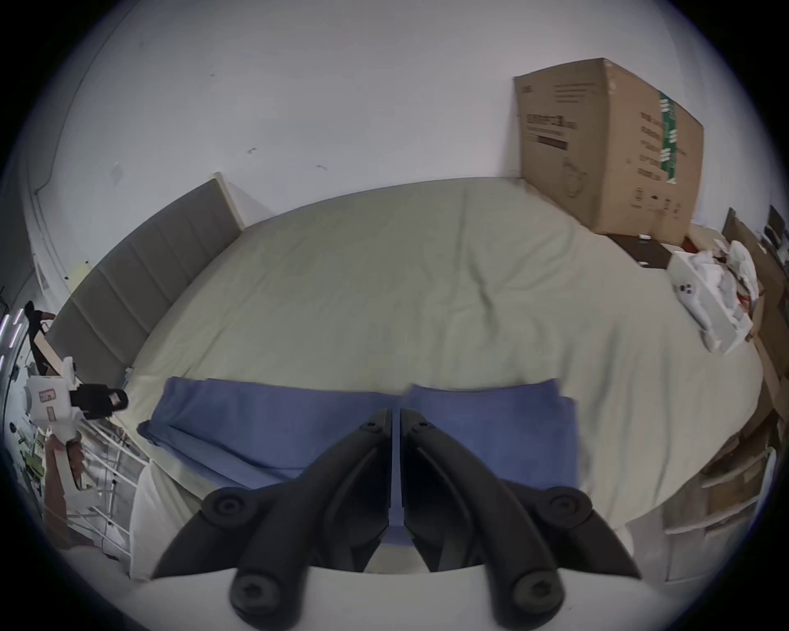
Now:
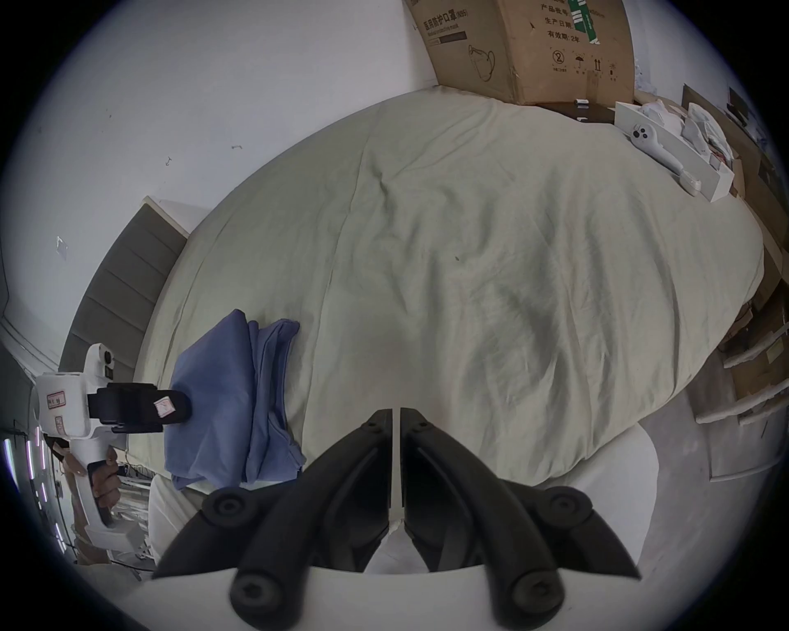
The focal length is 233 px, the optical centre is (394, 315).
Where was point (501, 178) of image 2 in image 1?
[579, 325]
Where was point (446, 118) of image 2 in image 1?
[534, 232]
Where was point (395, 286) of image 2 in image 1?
[493, 404]
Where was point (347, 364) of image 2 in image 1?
hidden
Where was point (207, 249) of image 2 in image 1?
[270, 263]
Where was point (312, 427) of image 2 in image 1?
hidden
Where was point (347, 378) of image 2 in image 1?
hidden
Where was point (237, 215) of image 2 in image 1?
[311, 243]
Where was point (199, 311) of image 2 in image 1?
[257, 332]
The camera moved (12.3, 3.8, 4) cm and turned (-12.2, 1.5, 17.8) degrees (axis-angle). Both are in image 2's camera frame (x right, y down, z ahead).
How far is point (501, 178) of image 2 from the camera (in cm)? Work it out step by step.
Match in image 1: (579, 325)
Lens distortion: too large to triangulate
Estimated depth ≈ 23.4 cm
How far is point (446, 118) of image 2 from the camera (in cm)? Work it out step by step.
Match in image 1: (534, 232)
Lens distortion: too large to triangulate
Estimated depth ≈ 38.1 cm
